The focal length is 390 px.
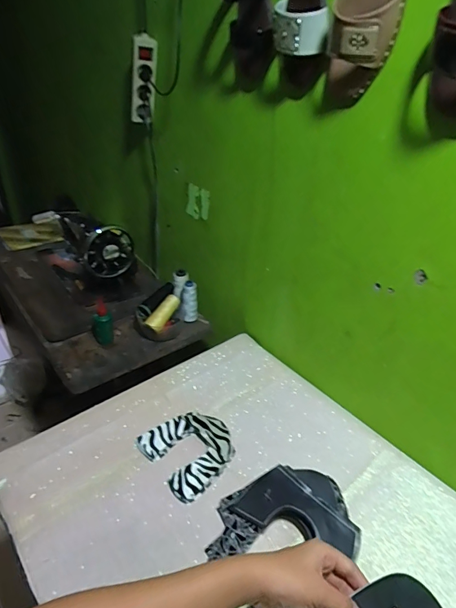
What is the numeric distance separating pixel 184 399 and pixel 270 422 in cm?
18.6

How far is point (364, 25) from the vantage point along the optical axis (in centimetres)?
48.7

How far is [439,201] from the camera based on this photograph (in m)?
0.542

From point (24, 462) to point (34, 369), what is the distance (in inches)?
42.32

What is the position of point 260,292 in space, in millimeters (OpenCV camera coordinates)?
(82, -29, 970)

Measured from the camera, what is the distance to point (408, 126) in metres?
0.521

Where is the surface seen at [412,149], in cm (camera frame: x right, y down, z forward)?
(25.5, -21.3, 53.5)

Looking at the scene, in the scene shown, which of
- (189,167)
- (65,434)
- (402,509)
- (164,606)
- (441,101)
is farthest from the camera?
(189,167)

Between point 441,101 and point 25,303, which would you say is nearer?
point 441,101

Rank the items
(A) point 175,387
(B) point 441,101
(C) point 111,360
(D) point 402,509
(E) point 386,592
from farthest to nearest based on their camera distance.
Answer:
(C) point 111,360 → (A) point 175,387 → (D) point 402,509 → (B) point 441,101 → (E) point 386,592

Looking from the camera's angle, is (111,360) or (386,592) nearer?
(386,592)

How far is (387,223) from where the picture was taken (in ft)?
2.007

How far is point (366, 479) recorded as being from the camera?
0.679 meters

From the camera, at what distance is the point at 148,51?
0.836 meters

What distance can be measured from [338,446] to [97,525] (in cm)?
44.5

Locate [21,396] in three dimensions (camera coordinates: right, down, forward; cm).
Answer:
(-88.7, 39.6, 165.0)

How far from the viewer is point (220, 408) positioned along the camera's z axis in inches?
31.81

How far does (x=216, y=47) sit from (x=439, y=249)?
1.841ft

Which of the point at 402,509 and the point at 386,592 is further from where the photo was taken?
the point at 402,509

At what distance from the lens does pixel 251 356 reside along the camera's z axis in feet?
3.086

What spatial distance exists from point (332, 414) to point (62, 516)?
530 mm

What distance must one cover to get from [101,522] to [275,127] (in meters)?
0.733

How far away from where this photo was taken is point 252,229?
3.060 ft
